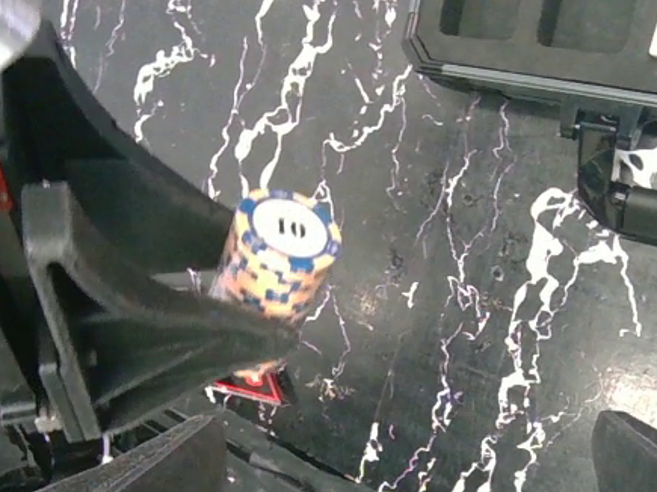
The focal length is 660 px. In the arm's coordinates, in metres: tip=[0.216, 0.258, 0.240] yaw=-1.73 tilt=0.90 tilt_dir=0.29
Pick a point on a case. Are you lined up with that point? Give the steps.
Case: pixel (536, 35)
Going straight down, the gripper lands at: (614, 342)
Gap right in the image ~ -0.026 m
Gap up in the image ~ 0.145 m
Image right, in the arm's axes = (cos(yaw), sin(yaw)) = (cos(-1.73), sin(-1.73)) = (-0.159, -0.987)
Image up, in the arm's axes = (-sin(yaw), cos(yaw)) = (0.987, -0.159)
Move = gap right * image right + gap up * image up = -0.026 * (-0.159, -0.987) + 0.145 * (0.987, -0.159) = (0.147, 0.003) m
Goal = tip + move = (0.216, 0.258) + (0.147, 0.003) = (0.363, 0.261) m
Length of the move = sqrt(0.147**2 + 0.003**2) = 0.147 m
Lined up (within 0.02 m)? 0.147 >= 0.02, so no
